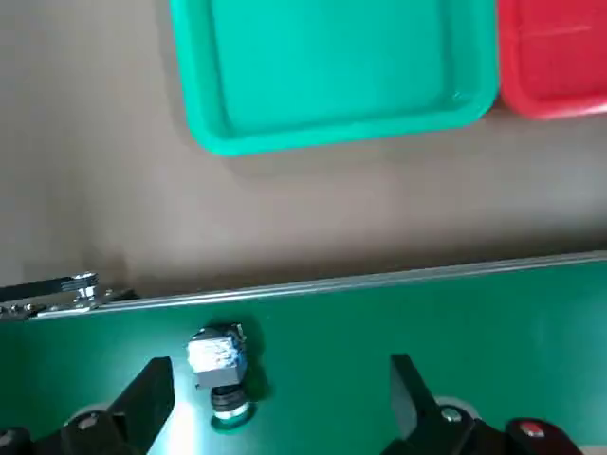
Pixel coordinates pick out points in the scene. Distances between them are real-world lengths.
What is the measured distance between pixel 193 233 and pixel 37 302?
174 millimetres

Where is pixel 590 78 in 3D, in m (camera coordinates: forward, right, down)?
(0.314, 0.246, -0.130)

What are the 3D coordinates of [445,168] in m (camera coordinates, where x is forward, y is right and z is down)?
(0.336, 0.129, -0.056)

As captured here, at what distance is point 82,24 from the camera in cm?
34.5

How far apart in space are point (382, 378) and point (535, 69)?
29.5cm

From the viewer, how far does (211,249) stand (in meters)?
0.364

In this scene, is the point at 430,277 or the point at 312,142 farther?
the point at 312,142

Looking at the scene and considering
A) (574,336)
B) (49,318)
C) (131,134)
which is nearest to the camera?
(574,336)

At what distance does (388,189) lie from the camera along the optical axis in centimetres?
34.2

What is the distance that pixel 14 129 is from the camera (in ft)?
1.193

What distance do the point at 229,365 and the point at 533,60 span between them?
360 millimetres

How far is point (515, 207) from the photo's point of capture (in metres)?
0.335

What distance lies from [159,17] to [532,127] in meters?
0.354

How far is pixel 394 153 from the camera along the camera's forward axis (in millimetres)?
338

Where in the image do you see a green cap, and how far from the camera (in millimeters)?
(233, 421), 294 millimeters

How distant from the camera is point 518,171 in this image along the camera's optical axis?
331 mm

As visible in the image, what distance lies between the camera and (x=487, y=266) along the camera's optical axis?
0.923 ft
